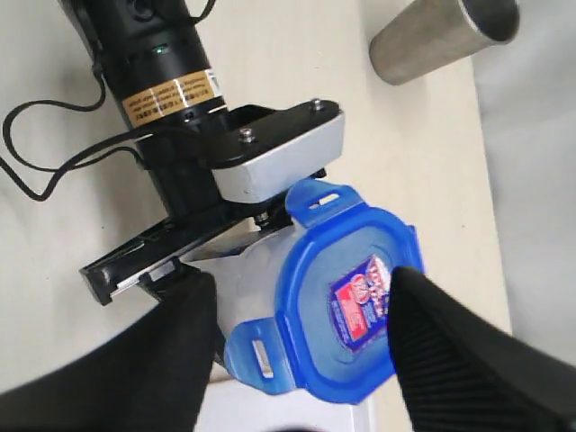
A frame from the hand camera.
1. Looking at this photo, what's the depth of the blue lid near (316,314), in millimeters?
169 mm
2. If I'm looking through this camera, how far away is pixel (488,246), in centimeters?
55.3 cm
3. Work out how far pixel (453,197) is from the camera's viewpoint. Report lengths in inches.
21.1 in
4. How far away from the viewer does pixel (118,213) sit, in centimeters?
33.0 cm
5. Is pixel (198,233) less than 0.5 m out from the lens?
yes
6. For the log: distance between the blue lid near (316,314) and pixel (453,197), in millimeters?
415 mm
